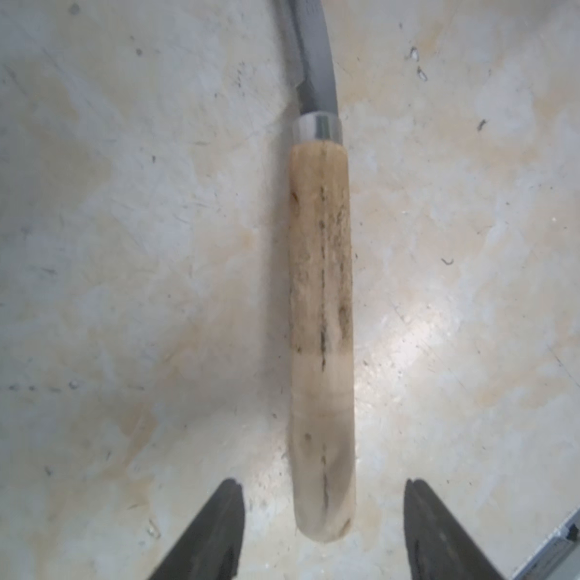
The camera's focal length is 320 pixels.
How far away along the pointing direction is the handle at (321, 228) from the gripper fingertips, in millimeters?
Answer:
39
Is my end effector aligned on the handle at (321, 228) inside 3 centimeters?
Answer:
No.
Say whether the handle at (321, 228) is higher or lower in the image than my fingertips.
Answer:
Higher.
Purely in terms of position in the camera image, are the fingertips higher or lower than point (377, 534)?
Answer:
Higher.
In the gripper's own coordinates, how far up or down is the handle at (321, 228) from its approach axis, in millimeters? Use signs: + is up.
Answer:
62
